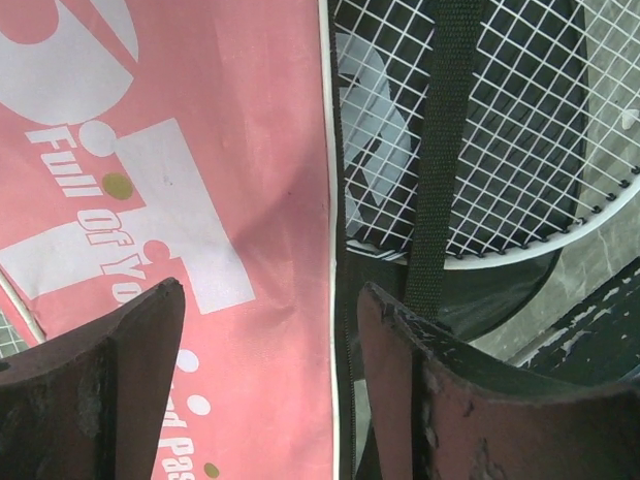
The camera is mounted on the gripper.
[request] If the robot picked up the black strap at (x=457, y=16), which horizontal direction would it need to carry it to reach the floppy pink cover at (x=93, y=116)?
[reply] left
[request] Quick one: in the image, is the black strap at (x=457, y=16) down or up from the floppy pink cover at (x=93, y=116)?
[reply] up
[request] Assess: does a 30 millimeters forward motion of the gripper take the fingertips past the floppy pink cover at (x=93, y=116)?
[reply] No.
